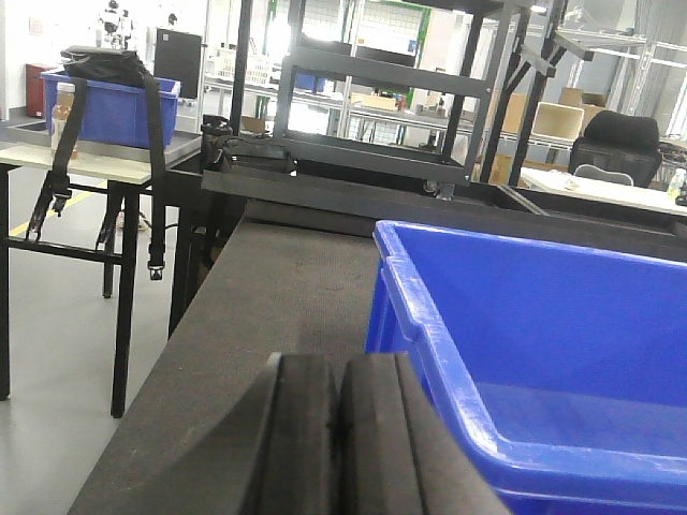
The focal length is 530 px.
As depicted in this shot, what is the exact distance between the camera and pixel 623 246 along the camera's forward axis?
105.5 centimetres

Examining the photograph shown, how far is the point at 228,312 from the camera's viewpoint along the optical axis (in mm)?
697

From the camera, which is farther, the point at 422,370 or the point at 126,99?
the point at 126,99

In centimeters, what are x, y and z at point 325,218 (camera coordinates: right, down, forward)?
(-1.0, -3.4, 109.0)

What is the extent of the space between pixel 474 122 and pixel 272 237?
3.288 feet

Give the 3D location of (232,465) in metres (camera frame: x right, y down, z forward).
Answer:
(-0.014, 0.032, 0.074)

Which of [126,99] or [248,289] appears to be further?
[126,99]

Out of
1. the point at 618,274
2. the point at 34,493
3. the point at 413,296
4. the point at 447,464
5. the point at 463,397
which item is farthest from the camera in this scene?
the point at 34,493

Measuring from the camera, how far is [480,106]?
1.746 meters

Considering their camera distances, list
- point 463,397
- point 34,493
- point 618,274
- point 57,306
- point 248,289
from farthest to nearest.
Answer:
1. point 57,306
2. point 34,493
3. point 248,289
4. point 618,274
5. point 463,397

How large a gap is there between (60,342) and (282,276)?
1.655m

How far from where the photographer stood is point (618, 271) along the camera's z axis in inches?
22.02

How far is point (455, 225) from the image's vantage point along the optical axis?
107.0 centimetres

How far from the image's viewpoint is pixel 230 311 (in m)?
0.698

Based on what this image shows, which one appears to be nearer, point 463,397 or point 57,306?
point 463,397

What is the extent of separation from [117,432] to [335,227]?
0.691 metres

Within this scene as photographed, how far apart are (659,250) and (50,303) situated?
2331 mm

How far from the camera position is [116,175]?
1419mm

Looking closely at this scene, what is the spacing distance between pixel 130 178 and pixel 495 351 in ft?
3.738

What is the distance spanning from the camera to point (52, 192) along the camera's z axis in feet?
4.837

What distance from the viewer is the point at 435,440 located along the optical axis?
81 mm

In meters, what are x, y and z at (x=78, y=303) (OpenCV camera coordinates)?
(-1.141, 0.311, 2.427)

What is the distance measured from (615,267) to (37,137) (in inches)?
65.06
